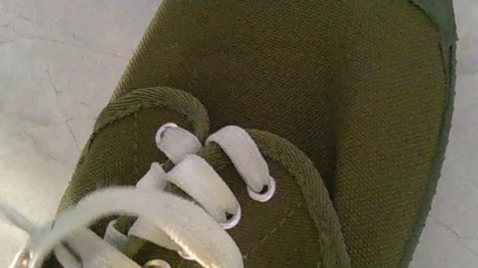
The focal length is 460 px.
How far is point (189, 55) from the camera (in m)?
0.14
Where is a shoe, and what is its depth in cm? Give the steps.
Pixel: (301, 33)
Edges: (137, 51), (435, 184)
Size in pixels = sqrt((435 - 137)^2 + (184 - 51)^2) = 326 px
Physical size: about 9.7 cm
Distance from the camera = focal length * physical size / size in pixels = 460 * 9.7 / 326 = 13.7 cm
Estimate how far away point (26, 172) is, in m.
0.20
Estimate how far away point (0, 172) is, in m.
0.20
